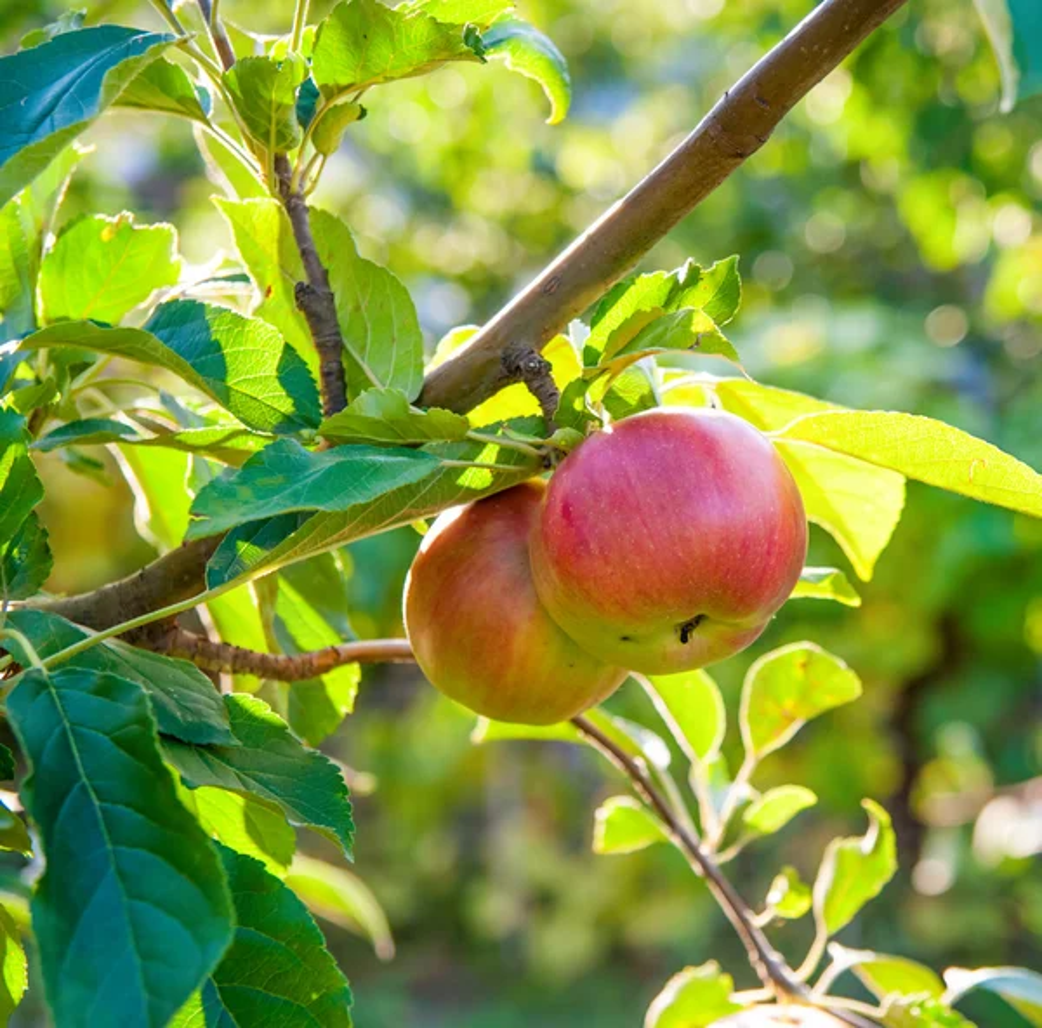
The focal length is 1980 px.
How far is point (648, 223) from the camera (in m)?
0.535
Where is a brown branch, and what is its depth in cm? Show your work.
Pixel: (273, 662)
Endpoints: (134, 641), (412, 662)
Span in the image = √((412 − 134)² + (662 − 641)²) = 279 px
True span ≈ 8.4 cm
Distance from the camera = focal length × true span ÷ span in the image = 1980 × 8.4 ÷ 279 = 59.6 cm
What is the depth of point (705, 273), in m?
0.523
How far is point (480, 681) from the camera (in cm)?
54.5
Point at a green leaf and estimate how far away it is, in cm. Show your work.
Pixel: (115, 855)
Endpoints: (73, 671), (150, 1021)
Span in the image = √((150 − 73)² + (1021 − 671)²) = 358 px
True span ≈ 7.7 cm
Distance from the camera = focal length × true span ÷ span in the image = 1980 × 7.7 ÷ 358 = 42.6 cm
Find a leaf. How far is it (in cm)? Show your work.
Pixel: (374, 513)
Endpoints: (207, 572), (527, 457)
Span in the image = √((527 − 207)² + (572 − 457)²) = 340 px
True span ≈ 8.6 cm
Distance from the camera = focal length × true span ÷ span in the image = 1980 × 8.6 ÷ 340 = 50.1 cm
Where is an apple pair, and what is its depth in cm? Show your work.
Pixel: (606, 566)
Endpoints: (415, 653), (794, 483)
Span in the image = √((794 − 415)² + (653 − 483)²) = 415 px
True span ≈ 10.9 cm
Distance from the camera = focal length × true span ÷ span in the image = 1980 × 10.9 ÷ 415 = 52.0 cm
